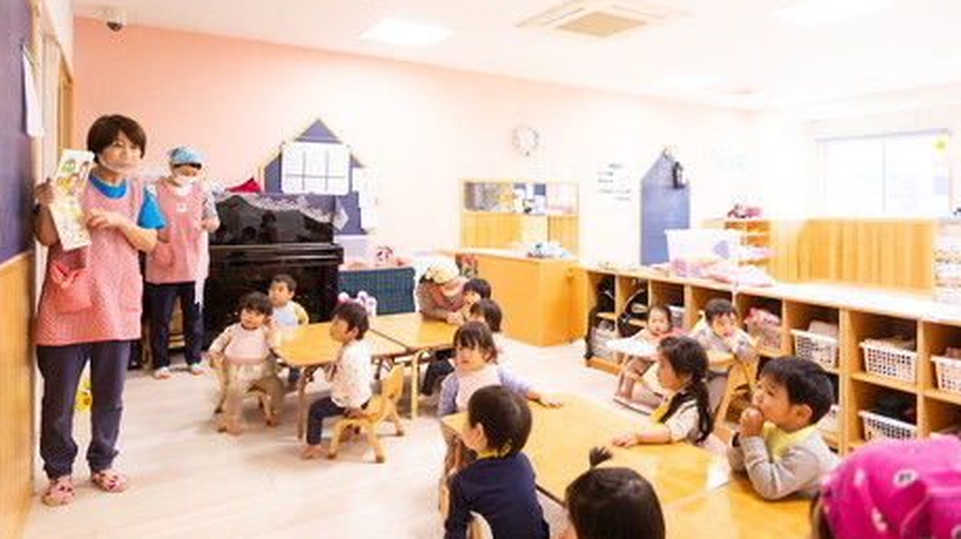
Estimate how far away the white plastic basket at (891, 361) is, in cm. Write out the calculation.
Edges: (860, 352), (917, 360)
Physical span: about 30.0 cm
Span in the image = sqrt((917 - 860)^2 + (360 - 352)^2) = 58 px
Focal length: about 610 px
Distance from the camera = focal length * physical span / span in the image = 610 * 30.0 / 58 = 315.5 cm
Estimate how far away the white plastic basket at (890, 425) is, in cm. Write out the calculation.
Edges: (861, 429), (915, 426)
Physical span: about 28.9 cm
Span in the image = sqrt((915 - 861)^2 + (429 - 426)^2) = 54 px
Distance from the camera = focal length * physical span / span in the image = 610 * 28.9 / 54 = 326.5 cm
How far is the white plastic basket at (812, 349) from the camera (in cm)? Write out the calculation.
Edges: (792, 344), (838, 354)
Physical span: about 27.2 cm
Span in the image = sqrt((838 - 792)^2 + (354 - 344)^2) = 47 px
Distance from the camera = focal length * physical span / span in the image = 610 * 27.2 / 47 = 353.0 cm
